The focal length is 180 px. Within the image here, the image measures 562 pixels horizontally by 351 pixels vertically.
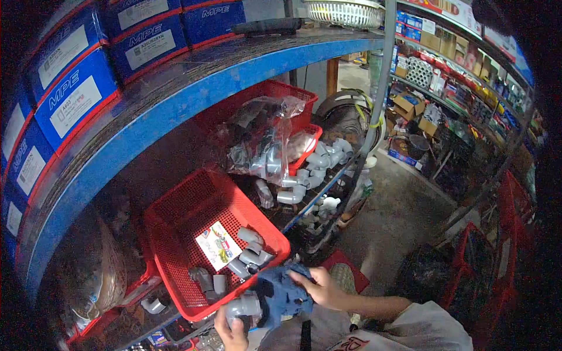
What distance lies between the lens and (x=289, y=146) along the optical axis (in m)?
0.563

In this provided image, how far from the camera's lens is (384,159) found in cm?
176.6

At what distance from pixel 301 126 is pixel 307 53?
38.6cm

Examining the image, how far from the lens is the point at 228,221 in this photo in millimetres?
487

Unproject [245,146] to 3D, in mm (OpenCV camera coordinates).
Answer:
(-64, -66, 372)

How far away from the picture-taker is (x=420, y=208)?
1371 millimetres

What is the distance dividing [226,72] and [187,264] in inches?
18.55

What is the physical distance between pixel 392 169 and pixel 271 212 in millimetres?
1791

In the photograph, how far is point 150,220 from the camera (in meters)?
0.430

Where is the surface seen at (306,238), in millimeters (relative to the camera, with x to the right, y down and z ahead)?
(145, 282, 793)

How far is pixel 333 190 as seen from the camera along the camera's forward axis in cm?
83.9

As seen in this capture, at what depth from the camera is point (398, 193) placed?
153.4 centimetres

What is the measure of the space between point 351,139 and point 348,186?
8.90 inches

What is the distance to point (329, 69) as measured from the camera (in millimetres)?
2452

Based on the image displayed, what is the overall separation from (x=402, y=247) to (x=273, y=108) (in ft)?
4.914

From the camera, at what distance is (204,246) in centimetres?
44.0

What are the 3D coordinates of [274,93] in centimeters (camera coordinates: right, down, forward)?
(-0.4, -26.7, 52.5)

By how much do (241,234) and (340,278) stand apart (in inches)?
17.52
